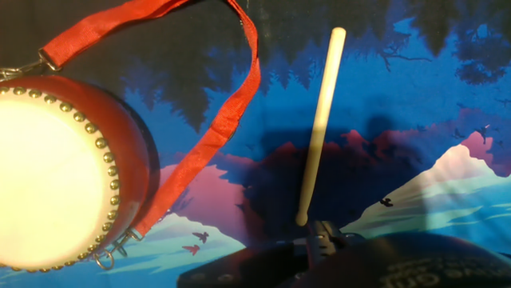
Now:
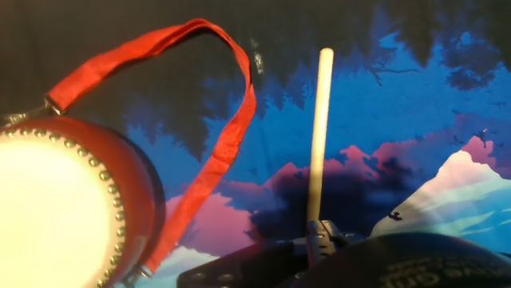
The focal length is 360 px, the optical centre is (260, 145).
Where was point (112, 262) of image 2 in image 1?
[104, 228]
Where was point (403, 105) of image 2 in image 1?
[409, 93]
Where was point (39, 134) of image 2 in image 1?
[34, 95]
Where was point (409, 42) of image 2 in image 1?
[424, 29]
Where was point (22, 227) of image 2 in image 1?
[15, 188]
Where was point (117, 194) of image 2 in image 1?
[113, 163]
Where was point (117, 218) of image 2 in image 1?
[112, 187]
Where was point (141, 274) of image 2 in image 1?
[131, 236]
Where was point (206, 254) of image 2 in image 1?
[197, 222]
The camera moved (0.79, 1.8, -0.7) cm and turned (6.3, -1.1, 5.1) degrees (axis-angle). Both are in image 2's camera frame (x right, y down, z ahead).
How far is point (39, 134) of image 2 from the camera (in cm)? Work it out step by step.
Same point in image 1: (34, 95)
Lens distortion: small
Without the rotation = (34, 95) rotated by (-6.3, 1.1, -5.1) degrees = (43, 155)
Disparity in y = 155 − 134 = 21 px
Pixels from centre = 155 − 145 = 10 px
Depth = (focal length × move down − pixels from centre × move ahead) ÷ disparity = (360 × 1.8 − 10 × (-0.7)) ÷ 21 = (648 − (-7)) ÷ 21 = 655 ÷ 21 = 31.2 cm
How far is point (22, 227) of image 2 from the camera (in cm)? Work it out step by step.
Same point in image 1: (15, 188)
Lens distortion: small
Without the rotation = (15, 188) rotated by (-6.3, 1.1, -5.1) degrees = (26, 250)
Disparity in y = 250 − 227 = 23 px
Pixels from centre = 250 − 145 = 105 px
Depth = (focal length × move down − pixels from centre × move ahead) ÷ disparity = (360 × 1.8 − 105 × (-0.7)) ÷ 23 = (648 − (-73.5)) ÷ 23 = 721.5 ÷ 23 = 31.4 cm
